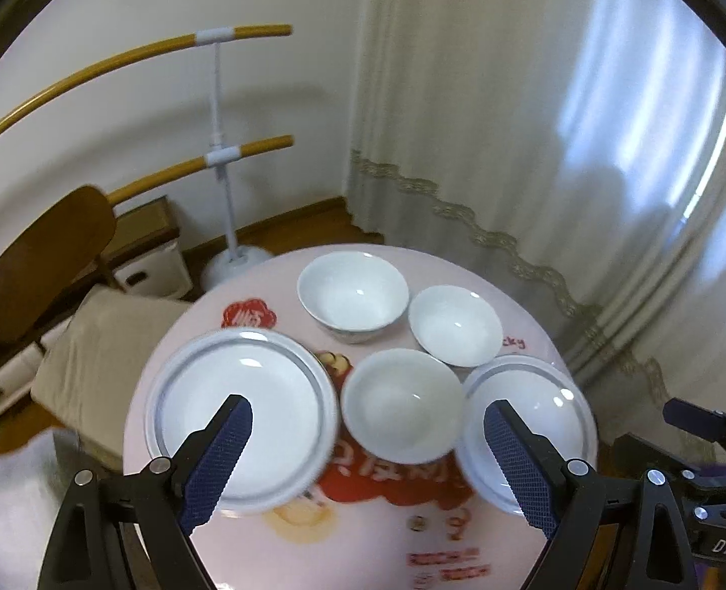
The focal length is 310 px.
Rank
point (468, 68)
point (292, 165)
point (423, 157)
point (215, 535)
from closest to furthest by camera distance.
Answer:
1. point (215, 535)
2. point (468, 68)
3. point (423, 157)
4. point (292, 165)

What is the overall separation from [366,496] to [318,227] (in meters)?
1.615

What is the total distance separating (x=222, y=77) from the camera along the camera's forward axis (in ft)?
3.314

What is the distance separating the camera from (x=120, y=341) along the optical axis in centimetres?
60.2

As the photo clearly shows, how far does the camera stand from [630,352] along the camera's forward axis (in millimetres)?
819

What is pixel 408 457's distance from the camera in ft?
0.972

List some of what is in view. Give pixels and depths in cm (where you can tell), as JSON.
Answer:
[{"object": "wooden chair", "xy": [39, 266]}, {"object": "white floor stand", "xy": [225, 166], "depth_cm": 100.3}, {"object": "beige cushion", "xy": [94, 356]}, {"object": "round pink table", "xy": [315, 557], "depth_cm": 23.9}, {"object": "bowl", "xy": [401, 416], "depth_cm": 34.0}]

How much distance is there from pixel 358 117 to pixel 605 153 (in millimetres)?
1234

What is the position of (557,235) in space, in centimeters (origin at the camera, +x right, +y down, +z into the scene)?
(68.0, -22.0, 94.3)

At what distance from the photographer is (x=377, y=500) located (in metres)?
0.291

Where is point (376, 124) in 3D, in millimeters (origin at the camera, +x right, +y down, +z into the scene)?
(62, -841, 1398)

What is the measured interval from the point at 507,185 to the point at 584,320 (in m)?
0.576

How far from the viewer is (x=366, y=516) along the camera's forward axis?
27.8 centimetres

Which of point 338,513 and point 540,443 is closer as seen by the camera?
point 540,443

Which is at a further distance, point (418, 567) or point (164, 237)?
point (164, 237)

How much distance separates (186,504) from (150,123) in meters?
1.377

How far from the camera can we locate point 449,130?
1112 millimetres

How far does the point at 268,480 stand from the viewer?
276 millimetres
